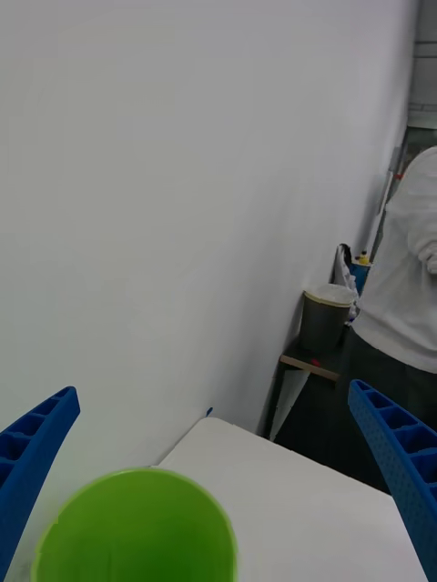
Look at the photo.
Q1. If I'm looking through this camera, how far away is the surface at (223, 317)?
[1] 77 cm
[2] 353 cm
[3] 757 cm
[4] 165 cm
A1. [1] 77 cm

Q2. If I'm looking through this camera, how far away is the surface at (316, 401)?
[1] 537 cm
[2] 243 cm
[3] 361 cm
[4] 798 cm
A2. [2] 243 cm

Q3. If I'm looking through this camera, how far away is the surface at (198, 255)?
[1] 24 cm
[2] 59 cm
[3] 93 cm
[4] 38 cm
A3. [2] 59 cm

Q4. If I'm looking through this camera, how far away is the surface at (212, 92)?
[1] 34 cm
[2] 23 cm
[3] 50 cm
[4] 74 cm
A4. [3] 50 cm

